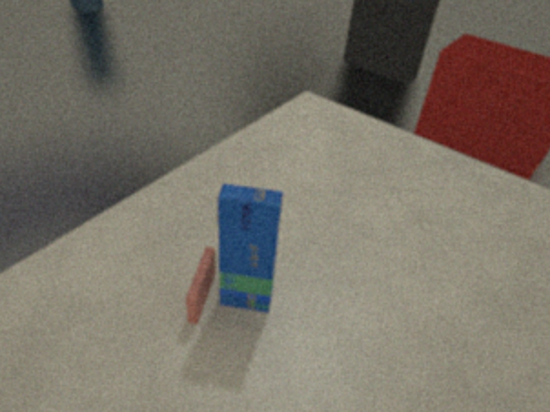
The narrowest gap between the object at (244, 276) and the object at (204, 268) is 11 mm.
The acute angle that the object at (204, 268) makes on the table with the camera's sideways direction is 80 degrees.
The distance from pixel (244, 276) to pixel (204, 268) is 35 mm.
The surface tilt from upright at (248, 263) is 0 degrees.
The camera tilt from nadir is 50 degrees.
